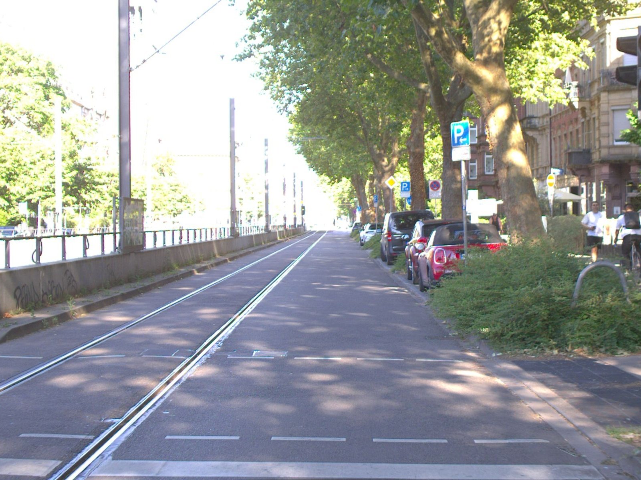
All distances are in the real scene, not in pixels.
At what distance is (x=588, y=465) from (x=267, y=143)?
55.2m

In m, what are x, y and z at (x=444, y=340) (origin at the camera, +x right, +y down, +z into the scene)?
(1.56, 1.26, 17.23)

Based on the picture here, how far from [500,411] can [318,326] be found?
9.00 meters

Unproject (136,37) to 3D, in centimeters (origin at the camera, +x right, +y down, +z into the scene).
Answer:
(-413, -450, 3070)

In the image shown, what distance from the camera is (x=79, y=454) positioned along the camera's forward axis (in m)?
8.26

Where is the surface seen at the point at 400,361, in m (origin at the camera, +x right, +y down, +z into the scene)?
(0.83, 1.24, 14.22)

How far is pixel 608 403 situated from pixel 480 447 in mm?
2288

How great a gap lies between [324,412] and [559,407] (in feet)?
6.02

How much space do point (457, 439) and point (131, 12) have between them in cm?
2328

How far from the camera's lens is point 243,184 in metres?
62.7

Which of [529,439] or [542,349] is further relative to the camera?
[542,349]

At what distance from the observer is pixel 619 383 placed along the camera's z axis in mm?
11970

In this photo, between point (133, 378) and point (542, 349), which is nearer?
point (133, 378)

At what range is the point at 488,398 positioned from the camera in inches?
445

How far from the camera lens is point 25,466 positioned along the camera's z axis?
7.63 meters

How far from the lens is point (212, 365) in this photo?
1344 cm

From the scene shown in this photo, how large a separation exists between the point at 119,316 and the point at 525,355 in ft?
26.9

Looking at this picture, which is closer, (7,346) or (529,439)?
(529,439)

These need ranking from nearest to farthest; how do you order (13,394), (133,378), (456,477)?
(456,477) → (13,394) → (133,378)

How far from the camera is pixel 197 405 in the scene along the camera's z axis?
10.5 metres

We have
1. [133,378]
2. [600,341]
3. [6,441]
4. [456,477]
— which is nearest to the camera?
[456,477]

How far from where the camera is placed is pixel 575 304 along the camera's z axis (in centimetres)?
1528

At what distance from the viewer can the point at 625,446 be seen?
8.41 metres
